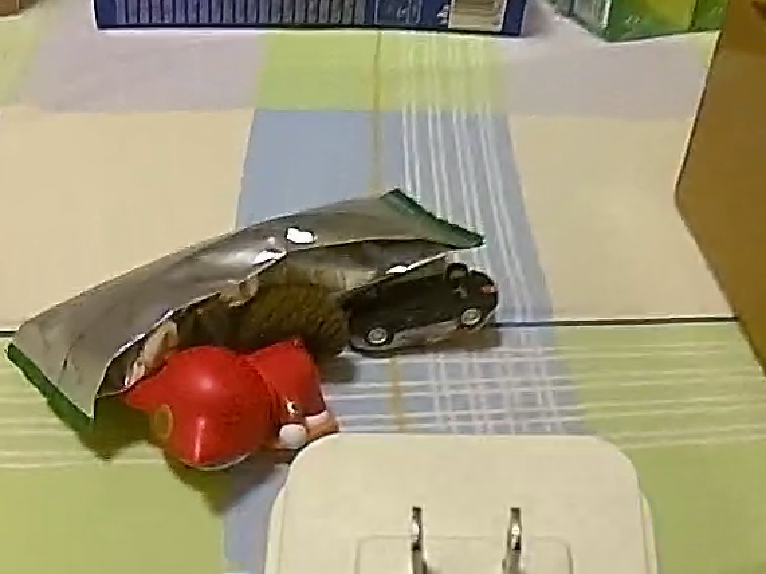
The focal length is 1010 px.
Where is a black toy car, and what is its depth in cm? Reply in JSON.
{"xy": [420, 310], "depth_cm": 42.4}
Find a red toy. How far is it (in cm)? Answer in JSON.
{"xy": [211, 400], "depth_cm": 34.8}
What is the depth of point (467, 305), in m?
0.426
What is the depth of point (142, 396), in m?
0.355
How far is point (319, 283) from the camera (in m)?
0.397
